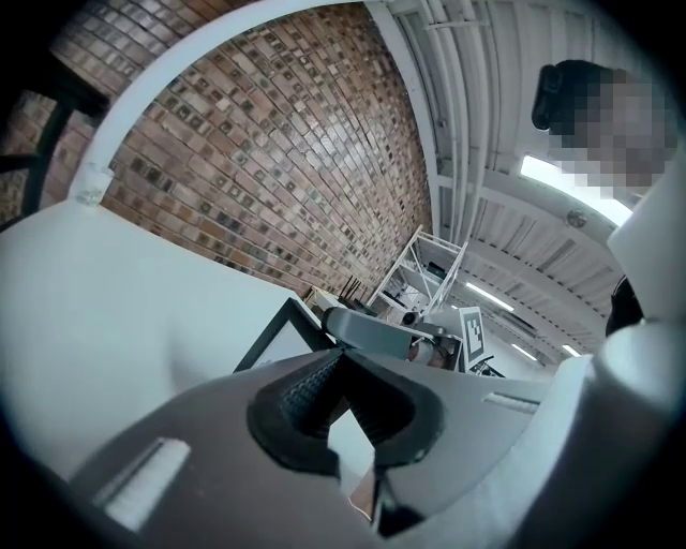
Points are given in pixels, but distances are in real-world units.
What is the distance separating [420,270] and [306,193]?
4.832 feet

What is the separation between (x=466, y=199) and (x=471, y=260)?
2308 millimetres

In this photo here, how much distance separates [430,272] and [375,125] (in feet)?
4.98

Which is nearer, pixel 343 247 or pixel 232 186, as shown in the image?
pixel 232 186

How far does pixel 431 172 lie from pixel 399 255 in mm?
1107

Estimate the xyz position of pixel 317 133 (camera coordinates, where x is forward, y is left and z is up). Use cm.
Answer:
(65.8, 12.6, 68.8)

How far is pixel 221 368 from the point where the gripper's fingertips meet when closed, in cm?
20.3

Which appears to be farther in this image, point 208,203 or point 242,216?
point 242,216

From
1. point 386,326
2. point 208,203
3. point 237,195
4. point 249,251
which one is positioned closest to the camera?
point 386,326

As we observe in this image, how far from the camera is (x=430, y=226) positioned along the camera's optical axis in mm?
2382

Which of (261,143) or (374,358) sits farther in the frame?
(261,143)

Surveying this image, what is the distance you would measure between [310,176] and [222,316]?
0.76 metres

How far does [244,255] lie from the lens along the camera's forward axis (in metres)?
0.72

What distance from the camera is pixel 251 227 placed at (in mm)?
684

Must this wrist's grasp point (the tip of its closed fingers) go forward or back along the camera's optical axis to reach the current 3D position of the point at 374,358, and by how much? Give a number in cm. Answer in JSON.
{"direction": "back", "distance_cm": 2.1}

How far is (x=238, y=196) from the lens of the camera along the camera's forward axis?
580 mm

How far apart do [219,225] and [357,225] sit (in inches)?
35.17

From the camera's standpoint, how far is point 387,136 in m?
0.95

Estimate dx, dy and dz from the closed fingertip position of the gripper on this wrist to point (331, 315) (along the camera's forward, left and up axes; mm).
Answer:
(23, 18, 16)

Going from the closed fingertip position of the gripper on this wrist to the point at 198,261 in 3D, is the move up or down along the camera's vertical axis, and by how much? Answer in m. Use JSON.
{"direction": "up", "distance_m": 0.082}

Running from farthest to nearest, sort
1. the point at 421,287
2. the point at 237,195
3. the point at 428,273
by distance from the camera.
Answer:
the point at 421,287 → the point at 428,273 → the point at 237,195

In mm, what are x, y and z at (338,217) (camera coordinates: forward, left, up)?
(1021, 32, 354)

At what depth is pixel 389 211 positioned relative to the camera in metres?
1.40

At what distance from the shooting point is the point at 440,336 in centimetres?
13.8

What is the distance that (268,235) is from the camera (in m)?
0.76

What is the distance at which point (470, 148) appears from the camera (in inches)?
52.72

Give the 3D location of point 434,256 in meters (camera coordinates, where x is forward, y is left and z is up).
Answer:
(2.140, -1.310, 0.213)
